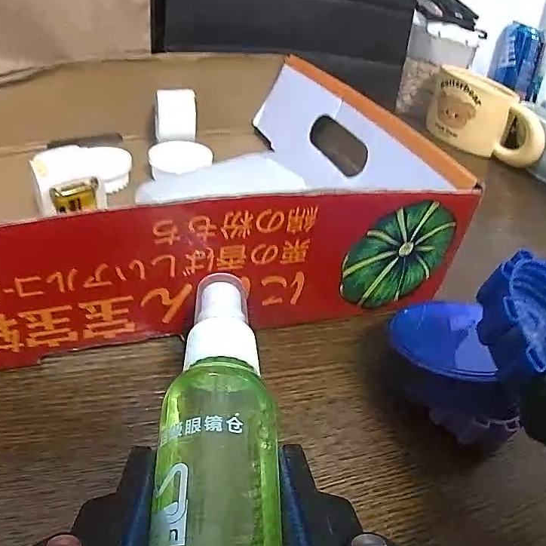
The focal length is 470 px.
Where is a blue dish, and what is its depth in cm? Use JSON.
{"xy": [436, 342], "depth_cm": 16.8}
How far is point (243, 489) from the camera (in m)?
0.099
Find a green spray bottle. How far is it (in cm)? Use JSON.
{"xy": [218, 523], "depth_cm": 9.3}
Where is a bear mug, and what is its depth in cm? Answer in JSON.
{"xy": [475, 111], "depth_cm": 37.5}
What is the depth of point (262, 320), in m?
0.195
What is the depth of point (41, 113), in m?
0.300
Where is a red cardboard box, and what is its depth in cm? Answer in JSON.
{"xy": [97, 327], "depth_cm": 17.0}
